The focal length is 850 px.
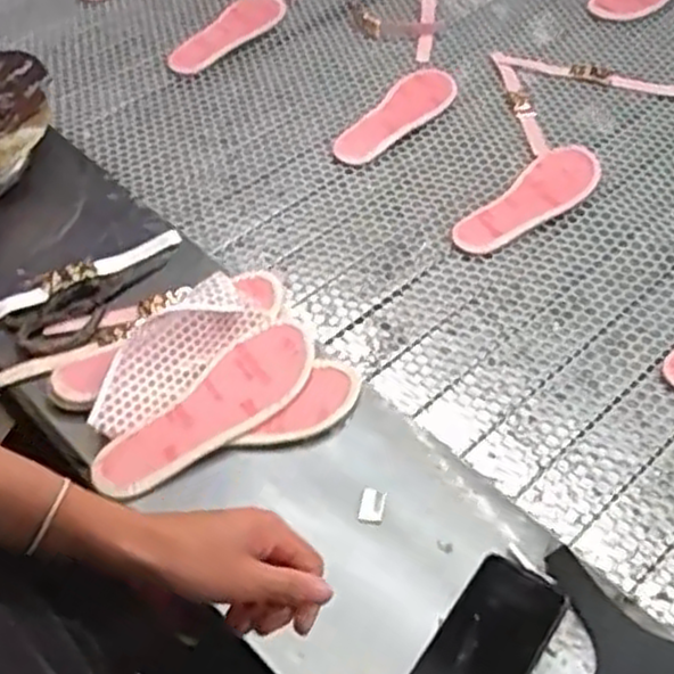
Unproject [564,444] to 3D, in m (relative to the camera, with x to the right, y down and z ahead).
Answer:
(0.221, 0.105, 0.816)

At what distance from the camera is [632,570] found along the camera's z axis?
73.0 cm

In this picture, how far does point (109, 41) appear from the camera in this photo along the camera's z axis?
1292 mm

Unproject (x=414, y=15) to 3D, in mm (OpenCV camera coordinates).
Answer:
(117, -479, 1286)

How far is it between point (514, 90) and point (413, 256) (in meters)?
0.339

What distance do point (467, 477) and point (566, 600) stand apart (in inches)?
5.50

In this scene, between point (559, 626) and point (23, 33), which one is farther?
point (23, 33)

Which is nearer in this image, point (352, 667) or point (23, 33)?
point (352, 667)

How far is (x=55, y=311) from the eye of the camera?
0.914m

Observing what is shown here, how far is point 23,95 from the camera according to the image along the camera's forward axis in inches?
40.93

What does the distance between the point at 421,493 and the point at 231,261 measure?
1.247 ft

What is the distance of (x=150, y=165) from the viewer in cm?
110.5

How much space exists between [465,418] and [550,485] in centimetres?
10.6

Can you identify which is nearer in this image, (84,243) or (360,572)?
(360,572)

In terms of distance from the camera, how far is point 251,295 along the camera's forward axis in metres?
0.882

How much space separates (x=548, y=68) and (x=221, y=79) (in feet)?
1.484

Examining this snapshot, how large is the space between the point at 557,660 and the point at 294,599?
0.853 feet

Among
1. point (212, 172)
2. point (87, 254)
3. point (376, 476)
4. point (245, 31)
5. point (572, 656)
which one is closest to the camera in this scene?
point (572, 656)

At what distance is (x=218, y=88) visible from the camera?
1193 mm

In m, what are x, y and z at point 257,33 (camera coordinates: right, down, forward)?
(-0.117, -0.453, 1.301)

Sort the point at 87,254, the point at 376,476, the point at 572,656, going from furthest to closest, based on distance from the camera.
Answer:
the point at 87,254 → the point at 376,476 → the point at 572,656

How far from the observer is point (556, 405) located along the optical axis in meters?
0.850

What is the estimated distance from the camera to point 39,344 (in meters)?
0.891
